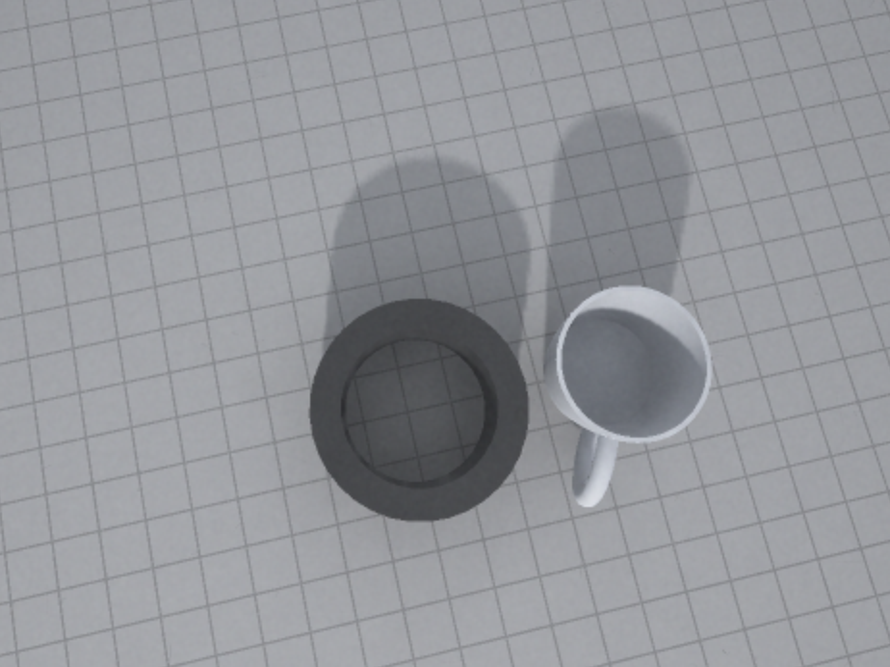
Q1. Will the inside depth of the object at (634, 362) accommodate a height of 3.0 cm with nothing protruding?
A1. yes

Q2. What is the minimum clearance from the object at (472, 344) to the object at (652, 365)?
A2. 1.4 cm

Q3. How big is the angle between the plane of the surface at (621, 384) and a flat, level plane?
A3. 0°

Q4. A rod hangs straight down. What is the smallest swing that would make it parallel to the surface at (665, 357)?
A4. 8°

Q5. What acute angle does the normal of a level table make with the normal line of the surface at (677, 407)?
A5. 85°

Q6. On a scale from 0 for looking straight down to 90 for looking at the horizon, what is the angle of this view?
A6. 8°

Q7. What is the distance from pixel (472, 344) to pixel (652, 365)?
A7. 11.2 cm

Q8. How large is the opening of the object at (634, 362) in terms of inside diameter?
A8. 6.9 cm

